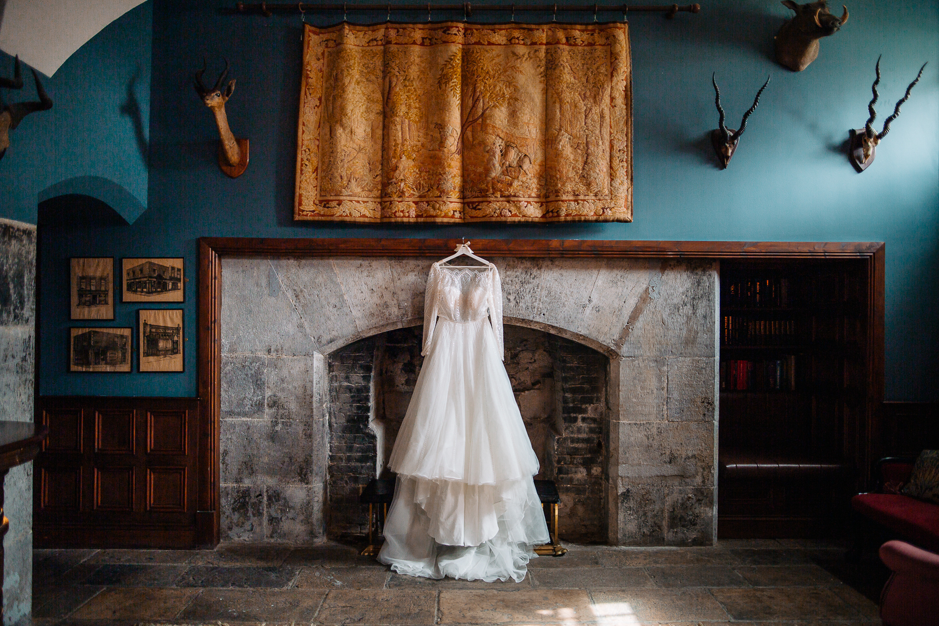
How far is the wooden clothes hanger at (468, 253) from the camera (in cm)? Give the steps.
Edges: (435, 262), (492, 264)
Actual size ≈ 36.1 cm
Size in the image = √((492 - 435)² + (264 - 262)²) = 57 px
Focal length ≈ 530 px
Depth = focal length · actual size / size in the image = 530 · 36.1 / 57 = 335.7 cm
